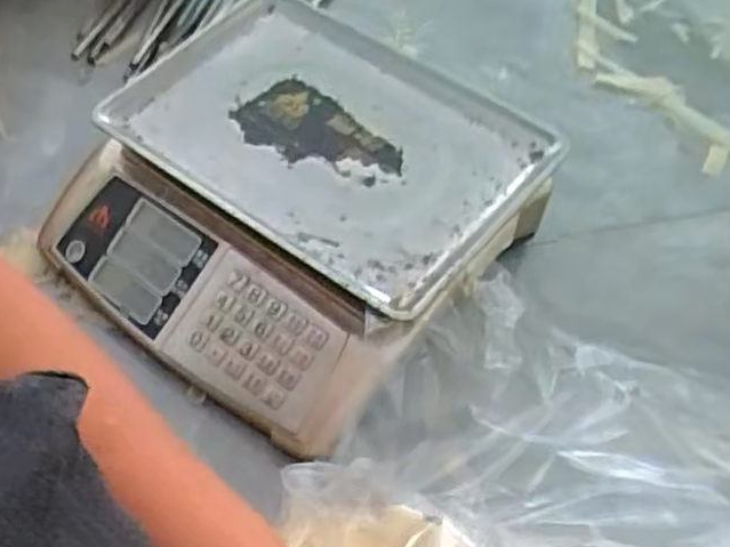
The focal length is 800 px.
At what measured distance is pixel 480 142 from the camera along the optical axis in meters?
0.746

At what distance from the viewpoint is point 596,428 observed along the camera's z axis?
67.3 cm

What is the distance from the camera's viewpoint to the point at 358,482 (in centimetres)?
53.4

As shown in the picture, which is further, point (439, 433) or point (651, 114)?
point (651, 114)

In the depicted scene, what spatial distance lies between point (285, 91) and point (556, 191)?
275mm

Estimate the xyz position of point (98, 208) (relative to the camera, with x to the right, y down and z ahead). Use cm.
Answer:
(-24.0, -5.7, 71.1)

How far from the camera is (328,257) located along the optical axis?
0.633 metres

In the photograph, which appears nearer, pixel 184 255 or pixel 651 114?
pixel 184 255

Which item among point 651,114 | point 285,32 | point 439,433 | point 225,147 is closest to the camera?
point 439,433

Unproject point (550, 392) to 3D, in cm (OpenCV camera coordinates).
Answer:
(15.0, 10.2, 68.5)

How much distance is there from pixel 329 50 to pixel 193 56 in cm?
12.6

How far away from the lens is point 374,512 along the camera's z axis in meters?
0.532

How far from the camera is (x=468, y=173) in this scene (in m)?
0.720

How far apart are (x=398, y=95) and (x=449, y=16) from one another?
11.79 inches

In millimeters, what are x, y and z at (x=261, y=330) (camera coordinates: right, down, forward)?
(-85, 47, 640)

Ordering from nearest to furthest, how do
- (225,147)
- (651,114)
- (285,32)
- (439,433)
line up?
(439,433)
(225,147)
(285,32)
(651,114)

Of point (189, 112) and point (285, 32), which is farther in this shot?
point (285, 32)

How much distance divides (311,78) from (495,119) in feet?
0.547

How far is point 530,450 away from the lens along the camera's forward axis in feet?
2.113

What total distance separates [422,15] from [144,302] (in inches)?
20.42

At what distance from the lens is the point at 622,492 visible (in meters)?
0.574

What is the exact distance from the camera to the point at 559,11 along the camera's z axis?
103.9 cm

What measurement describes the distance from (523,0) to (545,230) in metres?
0.356
